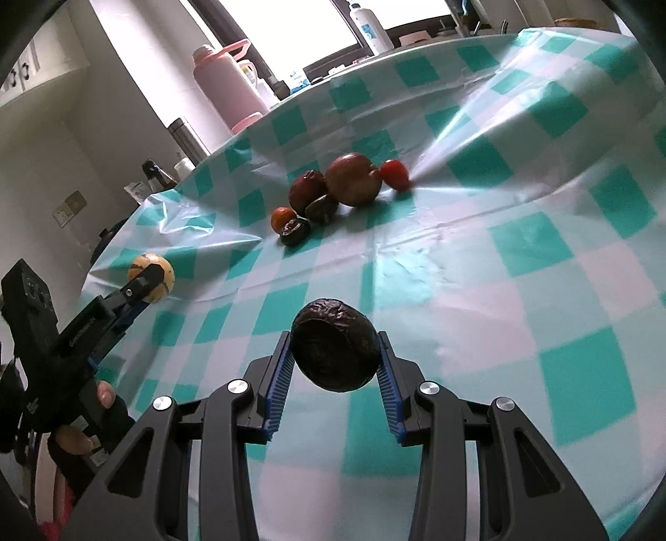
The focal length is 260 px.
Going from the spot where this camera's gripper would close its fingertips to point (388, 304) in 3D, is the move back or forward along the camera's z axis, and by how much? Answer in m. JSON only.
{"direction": "forward", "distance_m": 0.057}

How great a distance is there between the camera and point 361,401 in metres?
0.143

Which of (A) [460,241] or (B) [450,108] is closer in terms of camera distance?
(A) [460,241]

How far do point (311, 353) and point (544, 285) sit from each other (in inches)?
5.92

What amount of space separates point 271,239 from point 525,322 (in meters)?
0.353

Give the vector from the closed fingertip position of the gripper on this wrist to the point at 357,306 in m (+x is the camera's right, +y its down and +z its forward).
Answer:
(0.018, -0.013, 0.072)

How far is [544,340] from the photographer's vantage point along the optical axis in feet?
0.346

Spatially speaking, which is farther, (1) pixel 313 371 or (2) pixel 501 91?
(2) pixel 501 91

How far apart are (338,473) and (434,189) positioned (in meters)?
0.280

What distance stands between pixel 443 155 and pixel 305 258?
0.665 ft

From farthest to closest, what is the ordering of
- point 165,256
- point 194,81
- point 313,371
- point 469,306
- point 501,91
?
point 194,81
point 165,256
point 501,91
point 469,306
point 313,371

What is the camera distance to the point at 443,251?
0.638ft

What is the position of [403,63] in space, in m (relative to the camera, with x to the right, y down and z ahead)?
(0.110, -0.336, 0.289)

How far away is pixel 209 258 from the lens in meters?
0.374

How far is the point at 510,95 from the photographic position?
0.602ft

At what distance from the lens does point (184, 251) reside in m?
0.365

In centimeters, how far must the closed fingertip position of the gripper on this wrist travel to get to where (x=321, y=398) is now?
5.4

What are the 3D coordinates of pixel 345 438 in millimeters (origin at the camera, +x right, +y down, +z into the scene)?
(7, 95, 129)

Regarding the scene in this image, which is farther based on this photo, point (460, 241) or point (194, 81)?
point (194, 81)

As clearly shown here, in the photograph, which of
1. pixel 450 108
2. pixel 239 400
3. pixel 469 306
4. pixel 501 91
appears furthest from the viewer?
pixel 450 108

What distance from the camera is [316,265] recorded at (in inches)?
10.70

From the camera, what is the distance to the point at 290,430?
14.9cm

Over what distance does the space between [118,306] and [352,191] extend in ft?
0.859

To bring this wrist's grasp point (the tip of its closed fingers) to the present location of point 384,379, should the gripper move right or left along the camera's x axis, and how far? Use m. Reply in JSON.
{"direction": "right", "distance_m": 0.018}

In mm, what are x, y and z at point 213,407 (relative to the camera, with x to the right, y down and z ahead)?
(-37, 40, 66)

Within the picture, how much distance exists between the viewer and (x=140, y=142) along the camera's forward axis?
0.635 m

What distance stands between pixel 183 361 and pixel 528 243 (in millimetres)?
382
